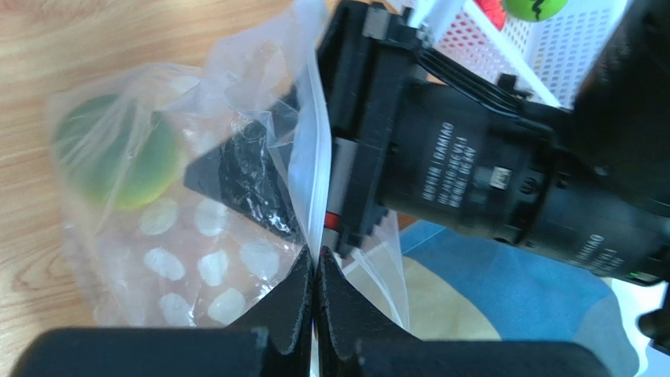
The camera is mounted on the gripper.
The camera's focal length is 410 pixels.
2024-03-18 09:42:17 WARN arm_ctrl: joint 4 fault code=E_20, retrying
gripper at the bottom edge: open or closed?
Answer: closed
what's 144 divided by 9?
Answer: 16
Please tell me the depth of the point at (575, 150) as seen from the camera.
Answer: 12.8 cm
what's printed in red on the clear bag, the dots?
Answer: The dots are white, not red.
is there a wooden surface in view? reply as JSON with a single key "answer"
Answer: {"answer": "yes"}
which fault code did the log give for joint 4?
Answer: The log gave fault code E_20 for joint 4.
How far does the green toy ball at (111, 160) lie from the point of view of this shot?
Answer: 28.9 cm
